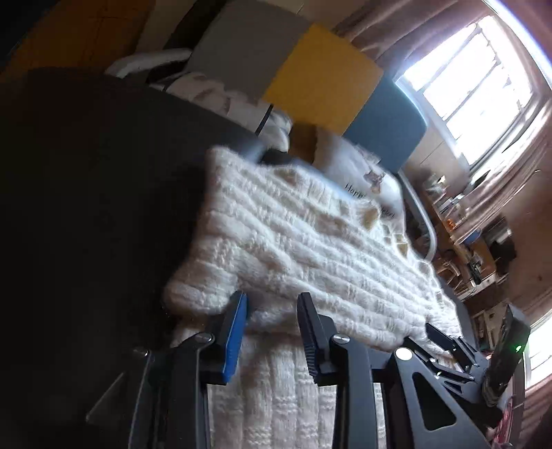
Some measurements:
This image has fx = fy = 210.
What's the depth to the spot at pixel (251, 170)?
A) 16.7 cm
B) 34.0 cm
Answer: A) 16.7 cm
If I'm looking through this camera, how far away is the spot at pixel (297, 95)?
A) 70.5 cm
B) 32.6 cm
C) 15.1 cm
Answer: A) 70.5 cm
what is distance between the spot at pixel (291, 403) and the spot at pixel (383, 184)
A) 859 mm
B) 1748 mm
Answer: A) 859 mm
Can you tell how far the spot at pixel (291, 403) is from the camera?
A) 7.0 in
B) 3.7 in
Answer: B) 3.7 in
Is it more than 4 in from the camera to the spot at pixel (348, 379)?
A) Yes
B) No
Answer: B) No
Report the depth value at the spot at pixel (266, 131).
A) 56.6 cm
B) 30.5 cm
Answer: A) 56.6 cm
